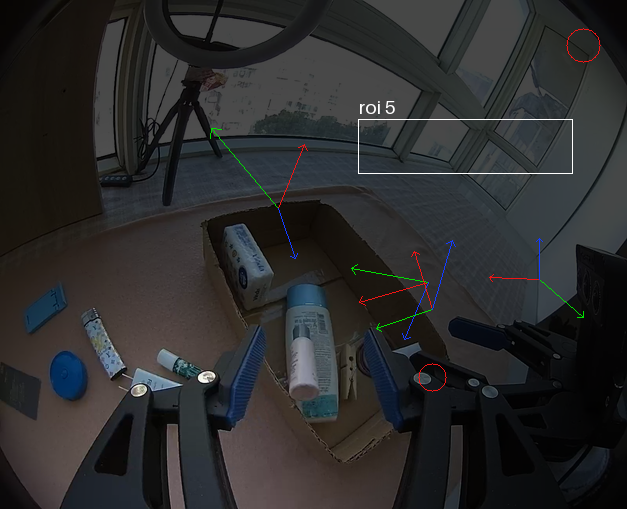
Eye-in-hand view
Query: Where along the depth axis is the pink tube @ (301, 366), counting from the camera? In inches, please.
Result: About 7.3 inches.
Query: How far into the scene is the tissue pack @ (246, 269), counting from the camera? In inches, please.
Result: About 8.4 inches.
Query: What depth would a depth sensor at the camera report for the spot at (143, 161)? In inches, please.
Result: About 12.8 inches.
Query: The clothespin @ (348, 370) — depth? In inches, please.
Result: About 8.7 inches.
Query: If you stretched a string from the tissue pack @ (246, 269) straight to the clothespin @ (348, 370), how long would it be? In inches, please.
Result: About 5.4 inches.
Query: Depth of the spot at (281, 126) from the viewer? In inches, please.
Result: About 21.3 inches.
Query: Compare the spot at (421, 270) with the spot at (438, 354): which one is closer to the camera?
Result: The spot at (438, 354).
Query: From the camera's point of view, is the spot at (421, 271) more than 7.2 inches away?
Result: Yes.
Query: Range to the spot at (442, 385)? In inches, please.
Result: About 2.7 inches.
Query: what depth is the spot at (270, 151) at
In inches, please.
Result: About 21.0 inches.
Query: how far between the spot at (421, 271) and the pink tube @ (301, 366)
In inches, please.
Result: About 12.0 inches.
